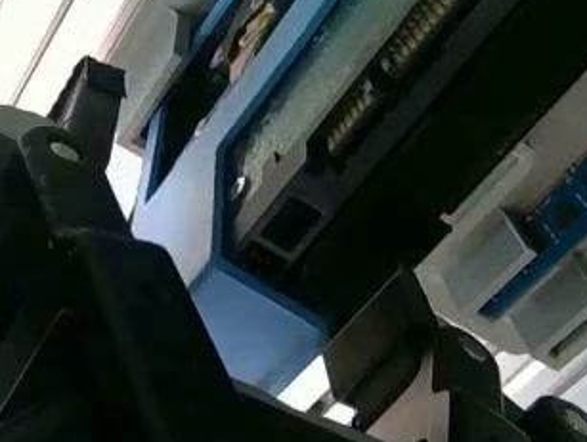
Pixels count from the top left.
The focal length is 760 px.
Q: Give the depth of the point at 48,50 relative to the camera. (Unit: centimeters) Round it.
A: 25 cm.
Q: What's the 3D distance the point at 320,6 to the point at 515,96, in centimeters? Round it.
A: 4 cm.
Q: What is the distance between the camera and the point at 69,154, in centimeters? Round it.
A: 11 cm.
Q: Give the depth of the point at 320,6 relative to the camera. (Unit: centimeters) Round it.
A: 13 cm.
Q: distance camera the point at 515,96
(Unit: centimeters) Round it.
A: 10 cm.
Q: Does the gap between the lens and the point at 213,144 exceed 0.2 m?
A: No.
